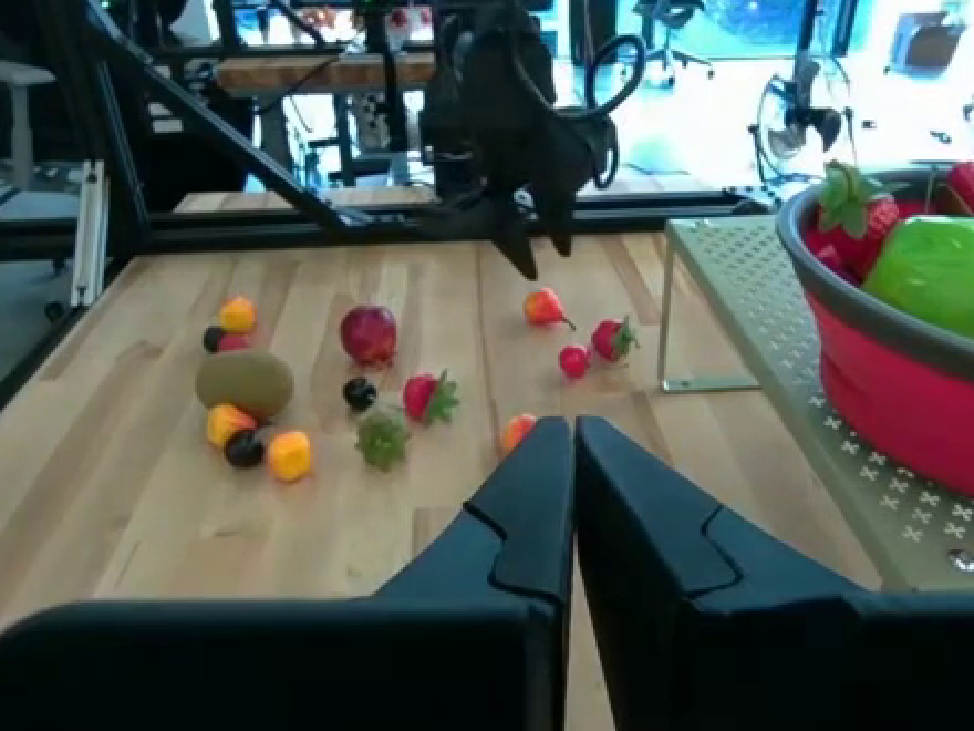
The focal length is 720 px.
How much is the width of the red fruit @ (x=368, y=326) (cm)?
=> 4.5 centimeters
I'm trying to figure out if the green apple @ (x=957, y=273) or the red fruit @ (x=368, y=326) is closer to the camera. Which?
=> the green apple
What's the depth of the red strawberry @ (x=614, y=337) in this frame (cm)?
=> 59.0 centimeters
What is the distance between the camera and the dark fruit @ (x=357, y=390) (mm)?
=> 534 millimeters
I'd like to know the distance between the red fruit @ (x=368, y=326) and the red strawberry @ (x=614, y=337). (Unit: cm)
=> 19.9 centimeters
